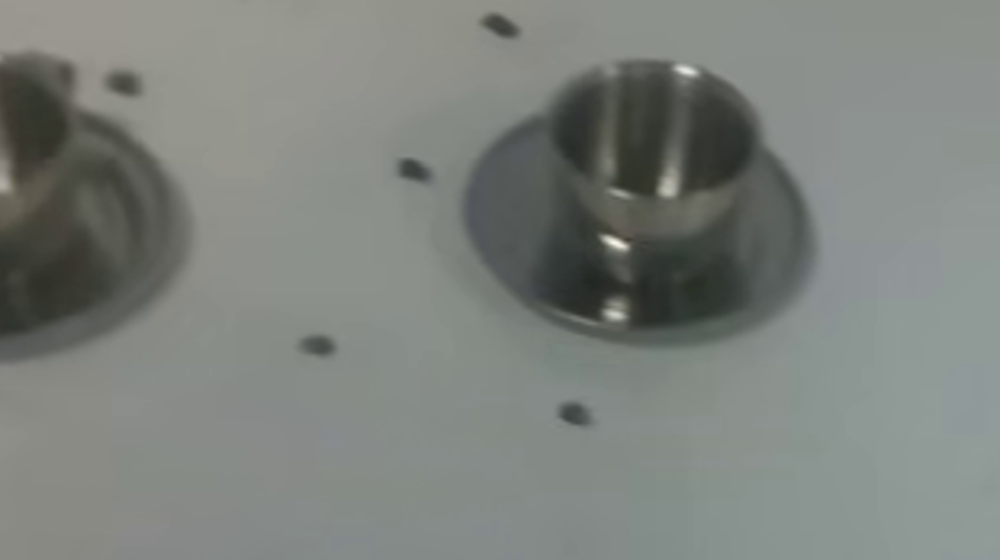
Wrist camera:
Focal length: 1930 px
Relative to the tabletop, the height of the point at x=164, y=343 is 0.0 cm.
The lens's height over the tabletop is 35.4 cm.
